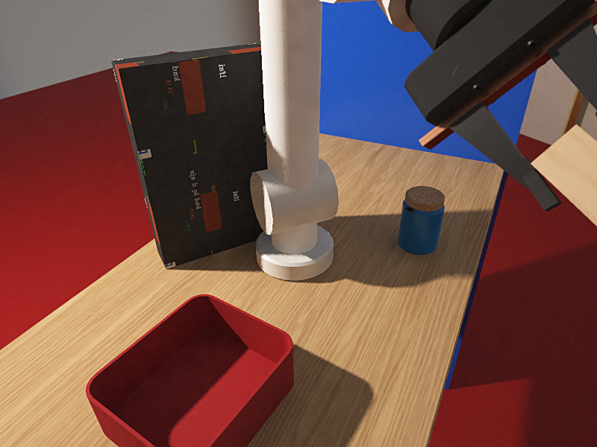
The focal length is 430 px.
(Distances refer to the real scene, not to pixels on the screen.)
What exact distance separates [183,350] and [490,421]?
1200 mm

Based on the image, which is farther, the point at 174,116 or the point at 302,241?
the point at 302,241

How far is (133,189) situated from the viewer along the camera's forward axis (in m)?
2.71

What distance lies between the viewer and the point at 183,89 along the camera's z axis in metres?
0.58

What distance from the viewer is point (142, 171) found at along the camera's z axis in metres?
0.60

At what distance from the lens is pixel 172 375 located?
0.52 metres

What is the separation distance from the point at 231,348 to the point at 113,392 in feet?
0.48

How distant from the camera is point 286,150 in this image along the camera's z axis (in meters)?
0.57

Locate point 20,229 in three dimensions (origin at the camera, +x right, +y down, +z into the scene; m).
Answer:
(-1.517, 0.035, 2.340)

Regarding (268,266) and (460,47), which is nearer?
(460,47)

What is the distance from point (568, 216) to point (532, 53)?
8.254ft

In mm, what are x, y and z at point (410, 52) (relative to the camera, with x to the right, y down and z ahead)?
(257, -392, 982)

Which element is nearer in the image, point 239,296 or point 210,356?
point 210,356

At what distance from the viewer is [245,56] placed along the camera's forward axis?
596 mm

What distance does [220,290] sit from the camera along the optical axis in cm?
65.5

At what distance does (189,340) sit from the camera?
0.57m

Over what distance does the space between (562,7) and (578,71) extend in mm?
34
